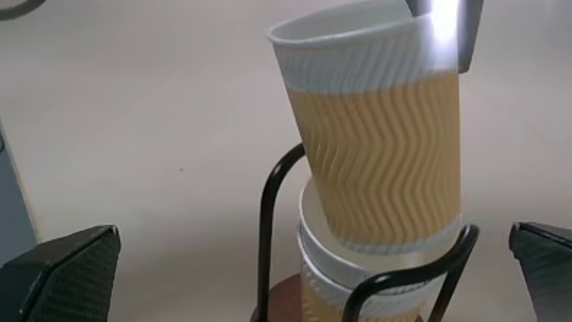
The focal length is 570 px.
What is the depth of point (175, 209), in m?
0.402
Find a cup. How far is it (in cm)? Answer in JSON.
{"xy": [367, 67], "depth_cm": 18.5}
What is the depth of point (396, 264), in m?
0.232
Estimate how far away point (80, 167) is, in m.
0.434
